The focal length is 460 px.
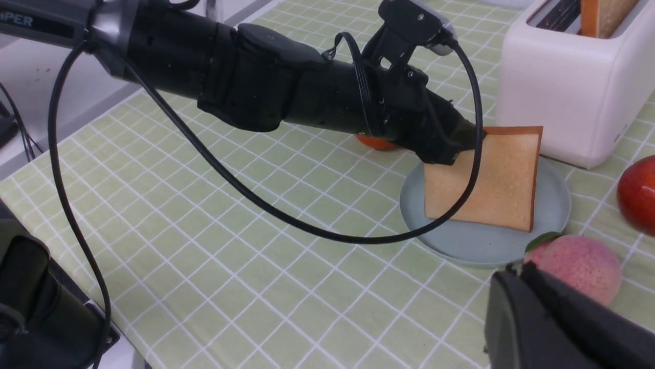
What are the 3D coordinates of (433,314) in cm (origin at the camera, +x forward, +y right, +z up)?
(47.0, 9.7, -12.3)

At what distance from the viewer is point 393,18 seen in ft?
1.29

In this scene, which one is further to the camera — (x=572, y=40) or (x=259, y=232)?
(x=259, y=232)

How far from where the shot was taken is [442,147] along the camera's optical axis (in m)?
0.42

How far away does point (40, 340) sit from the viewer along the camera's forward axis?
0.47m

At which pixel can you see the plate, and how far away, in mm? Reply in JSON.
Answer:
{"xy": [486, 246], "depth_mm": 508}

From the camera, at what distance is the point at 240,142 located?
75.4 cm

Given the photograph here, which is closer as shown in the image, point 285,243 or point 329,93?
point 329,93

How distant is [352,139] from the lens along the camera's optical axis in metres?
0.69

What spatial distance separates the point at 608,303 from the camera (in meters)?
0.41

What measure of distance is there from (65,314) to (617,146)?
65.9 centimetres

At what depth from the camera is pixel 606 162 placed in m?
0.56

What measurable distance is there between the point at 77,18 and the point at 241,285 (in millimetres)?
334

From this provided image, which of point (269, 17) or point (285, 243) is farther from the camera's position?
point (269, 17)

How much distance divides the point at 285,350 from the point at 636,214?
1.222ft

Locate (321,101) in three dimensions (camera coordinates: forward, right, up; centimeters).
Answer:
(37.1, -1.3, 7.3)

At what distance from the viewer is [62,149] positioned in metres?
0.87

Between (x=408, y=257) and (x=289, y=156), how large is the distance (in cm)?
26.7
